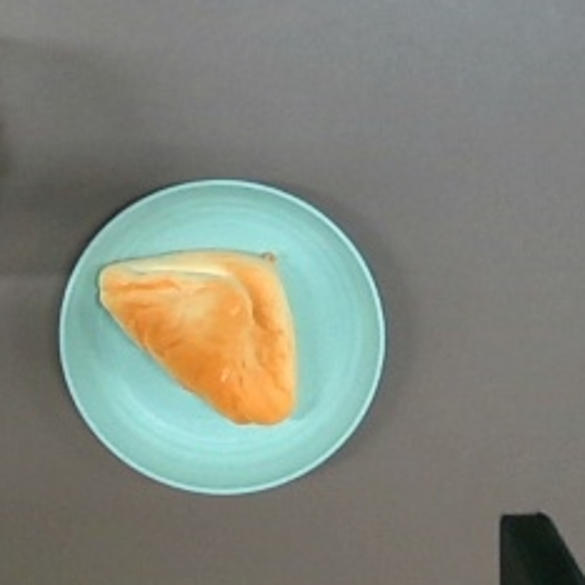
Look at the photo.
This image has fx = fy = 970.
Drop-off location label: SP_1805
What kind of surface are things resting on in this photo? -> They are resting on a plain grey surface.
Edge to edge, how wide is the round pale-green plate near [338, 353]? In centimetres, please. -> about 20.1 cm
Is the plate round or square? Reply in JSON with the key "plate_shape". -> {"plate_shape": "round"}
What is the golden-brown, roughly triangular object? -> A pastry or piece of bread
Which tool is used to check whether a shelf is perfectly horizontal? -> A spirit level
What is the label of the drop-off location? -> The drop-off location label is SP_1805.
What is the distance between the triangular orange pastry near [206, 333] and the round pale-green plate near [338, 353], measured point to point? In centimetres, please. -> about 9.2 cm
